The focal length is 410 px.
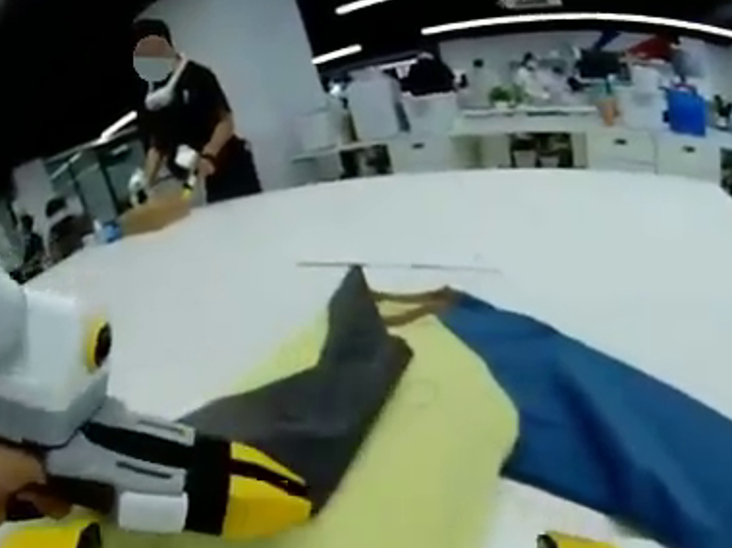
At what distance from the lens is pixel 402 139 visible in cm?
239.6

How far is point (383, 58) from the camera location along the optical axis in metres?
5.065

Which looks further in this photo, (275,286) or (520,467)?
(275,286)

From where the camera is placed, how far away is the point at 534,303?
365mm

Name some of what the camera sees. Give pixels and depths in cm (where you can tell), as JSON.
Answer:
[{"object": "white table", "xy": [675, 263]}, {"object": "person", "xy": [176, 118], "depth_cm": 155.8}, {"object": "dark grey sleeve", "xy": [317, 388], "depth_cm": 28.9}, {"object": "blue sleeve", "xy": [653, 456]}]

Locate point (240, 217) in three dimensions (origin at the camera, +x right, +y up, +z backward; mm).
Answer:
(-328, 158, -1051)

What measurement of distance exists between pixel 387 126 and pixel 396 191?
1.730 metres

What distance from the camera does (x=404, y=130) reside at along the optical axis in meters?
2.484

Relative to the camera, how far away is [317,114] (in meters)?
2.718

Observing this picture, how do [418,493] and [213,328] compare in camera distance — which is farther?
[213,328]

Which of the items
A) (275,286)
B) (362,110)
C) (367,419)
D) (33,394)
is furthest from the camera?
(362,110)

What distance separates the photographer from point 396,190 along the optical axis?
93.2cm

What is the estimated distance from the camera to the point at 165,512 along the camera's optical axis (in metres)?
0.136

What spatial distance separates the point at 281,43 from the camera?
3054mm

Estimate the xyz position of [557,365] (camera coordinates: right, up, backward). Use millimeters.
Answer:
(139, -60, -267)

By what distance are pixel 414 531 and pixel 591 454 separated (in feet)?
0.375

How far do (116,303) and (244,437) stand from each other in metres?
0.527

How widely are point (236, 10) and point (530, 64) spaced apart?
11.999 ft
